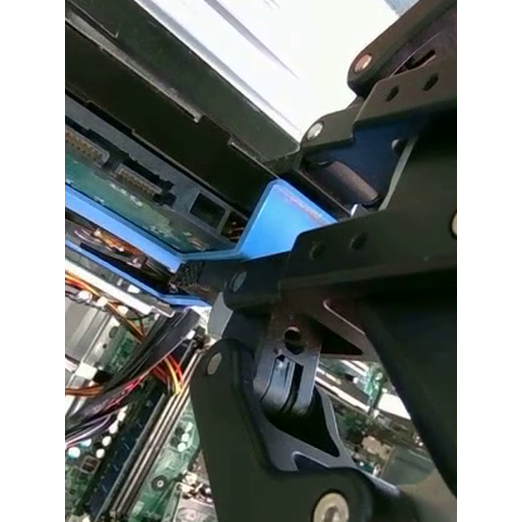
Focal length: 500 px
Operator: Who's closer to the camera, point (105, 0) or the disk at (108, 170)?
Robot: The disk at (108, 170).
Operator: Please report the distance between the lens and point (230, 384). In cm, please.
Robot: Roughly 9.9 centimeters.
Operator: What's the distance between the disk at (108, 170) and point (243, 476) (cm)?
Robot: Best guess: 8.5 centimeters.
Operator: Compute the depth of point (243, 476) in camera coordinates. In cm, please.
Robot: Somewhere near 8.4 centimeters.
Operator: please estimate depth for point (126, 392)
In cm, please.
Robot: 30.2 centimeters.
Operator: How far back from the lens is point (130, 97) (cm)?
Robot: Estimated at 13.0 centimeters.
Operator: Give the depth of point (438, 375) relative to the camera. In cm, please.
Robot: About 6.4 centimeters.
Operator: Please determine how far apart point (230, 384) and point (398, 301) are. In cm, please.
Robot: Straight line: 4.1 centimeters.
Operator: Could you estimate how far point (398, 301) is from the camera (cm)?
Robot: Depth: 7.5 centimeters.
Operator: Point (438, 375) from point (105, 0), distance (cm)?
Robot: It's about 19.5 centimeters.
